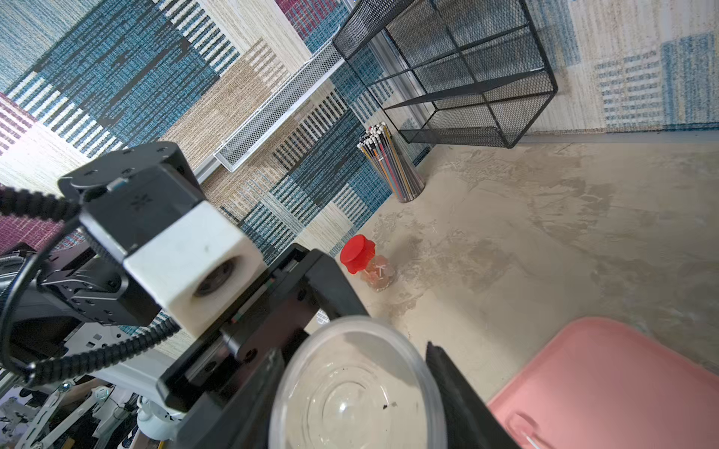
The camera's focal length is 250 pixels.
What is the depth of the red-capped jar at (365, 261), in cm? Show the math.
Actual span ≈ 11.6 cm
Edge pixels: (346, 242), (388, 284)
Apparent span = sqrt((388 - 346)^2 + (284 - 242)^2) = 59 px
Depth = focal length * actual span / apparent span = 250 * 11.6 / 59 = 49.2 cm
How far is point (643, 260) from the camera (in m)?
0.275
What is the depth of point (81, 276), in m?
0.202
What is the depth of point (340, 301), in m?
0.145
